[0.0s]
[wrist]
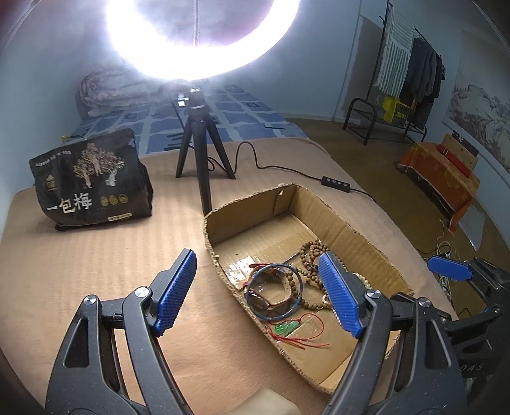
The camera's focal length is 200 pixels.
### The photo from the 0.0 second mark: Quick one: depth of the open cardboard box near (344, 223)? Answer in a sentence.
I'd estimate 26.1 centimetres.

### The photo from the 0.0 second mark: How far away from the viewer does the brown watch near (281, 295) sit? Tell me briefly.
Roughly 23.1 centimetres.

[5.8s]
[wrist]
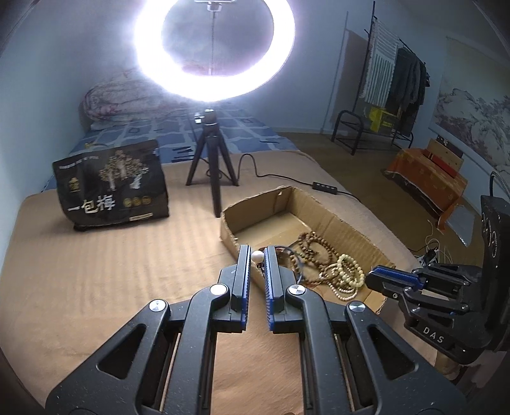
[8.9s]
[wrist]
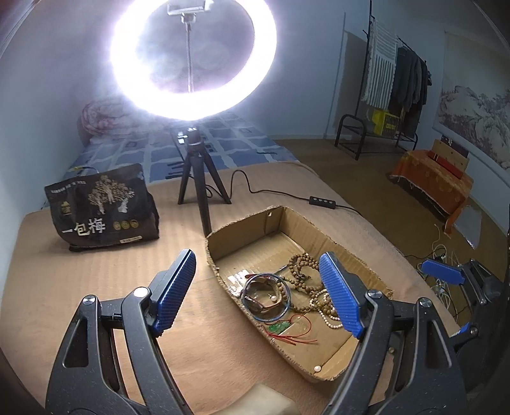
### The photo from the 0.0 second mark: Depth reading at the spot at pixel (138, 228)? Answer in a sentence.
That's 28.2 centimetres.

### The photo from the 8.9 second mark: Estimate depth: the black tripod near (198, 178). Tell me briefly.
34.5 centimetres.

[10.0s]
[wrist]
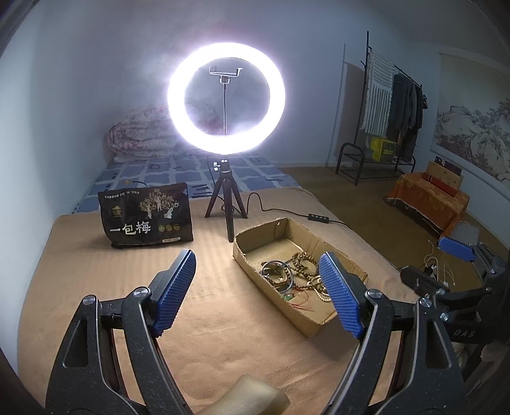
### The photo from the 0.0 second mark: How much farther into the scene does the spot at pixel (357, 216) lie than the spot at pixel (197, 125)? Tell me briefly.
Around 8.9 centimetres, I think.

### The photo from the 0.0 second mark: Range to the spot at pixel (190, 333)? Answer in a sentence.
It's about 18.3 centimetres away.

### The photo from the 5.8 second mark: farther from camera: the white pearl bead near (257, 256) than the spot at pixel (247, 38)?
No

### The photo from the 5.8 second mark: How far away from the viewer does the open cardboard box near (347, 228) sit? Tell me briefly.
Depth: 31.4 centimetres.

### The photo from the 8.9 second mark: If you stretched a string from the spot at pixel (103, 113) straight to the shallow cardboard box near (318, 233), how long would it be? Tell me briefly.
About 110.2 centimetres, straight-line.

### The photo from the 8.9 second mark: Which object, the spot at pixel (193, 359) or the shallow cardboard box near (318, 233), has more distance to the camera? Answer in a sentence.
The shallow cardboard box near (318, 233) lies farther out.

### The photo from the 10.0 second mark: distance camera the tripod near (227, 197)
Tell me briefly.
Depth: 49.3 centimetres.

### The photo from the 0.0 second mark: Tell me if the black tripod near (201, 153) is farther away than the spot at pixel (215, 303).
Yes

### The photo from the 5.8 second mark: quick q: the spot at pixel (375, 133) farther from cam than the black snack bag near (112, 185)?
Yes

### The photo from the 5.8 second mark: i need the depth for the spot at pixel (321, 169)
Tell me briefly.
Depth: 62.6 centimetres.

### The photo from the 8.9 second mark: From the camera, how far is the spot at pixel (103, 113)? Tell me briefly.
71.4 centimetres, roughly.

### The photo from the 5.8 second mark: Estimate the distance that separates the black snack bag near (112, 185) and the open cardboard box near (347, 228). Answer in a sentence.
It comes to 43.0 centimetres.

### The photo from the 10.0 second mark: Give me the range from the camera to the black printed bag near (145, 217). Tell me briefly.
Roughly 42.4 centimetres from the viewpoint.

